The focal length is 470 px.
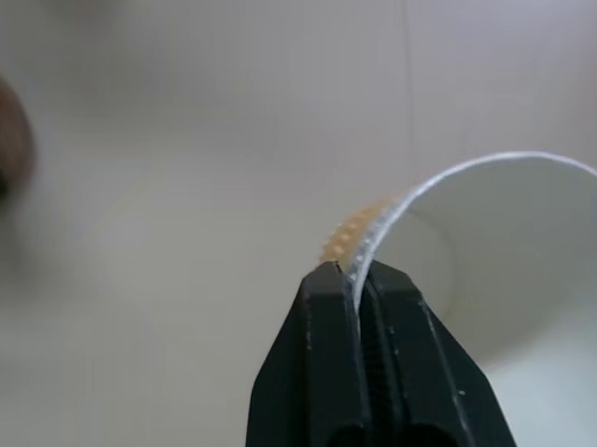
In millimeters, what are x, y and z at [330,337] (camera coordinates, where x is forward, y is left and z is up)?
(66, -5, -16)

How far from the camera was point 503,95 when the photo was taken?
17.15 inches

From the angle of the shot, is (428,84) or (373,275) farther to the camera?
(428,84)

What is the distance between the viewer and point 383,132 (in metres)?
0.358

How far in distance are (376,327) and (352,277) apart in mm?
12

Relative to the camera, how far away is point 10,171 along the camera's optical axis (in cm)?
23.7

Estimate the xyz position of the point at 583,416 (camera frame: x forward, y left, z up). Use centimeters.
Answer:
(10.3, -6.3, -4.3)

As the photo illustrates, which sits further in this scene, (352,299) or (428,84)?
(428,84)

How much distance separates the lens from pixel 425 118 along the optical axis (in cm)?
38.3

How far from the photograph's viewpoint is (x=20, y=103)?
0.833ft

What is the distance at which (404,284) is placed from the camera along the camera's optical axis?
7.7cm

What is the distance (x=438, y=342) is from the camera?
2.65 inches

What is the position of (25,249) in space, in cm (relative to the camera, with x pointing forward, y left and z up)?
(23.2, 13.6, -1.3)

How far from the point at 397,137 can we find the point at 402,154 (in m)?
0.014

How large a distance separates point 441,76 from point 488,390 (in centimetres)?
38.9

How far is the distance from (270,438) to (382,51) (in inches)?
14.87

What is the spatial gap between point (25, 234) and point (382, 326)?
0.731ft

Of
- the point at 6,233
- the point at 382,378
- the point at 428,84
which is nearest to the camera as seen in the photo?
the point at 382,378

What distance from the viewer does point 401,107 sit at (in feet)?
1.231

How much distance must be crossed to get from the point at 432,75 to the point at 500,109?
76mm

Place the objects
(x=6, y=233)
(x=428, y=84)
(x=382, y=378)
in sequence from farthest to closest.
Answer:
1. (x=428, y=84)
2. (x=6, y=233)
3. (x=382, y=378)

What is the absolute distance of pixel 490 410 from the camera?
6.1 centimetres

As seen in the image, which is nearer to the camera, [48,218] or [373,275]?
[373,275]
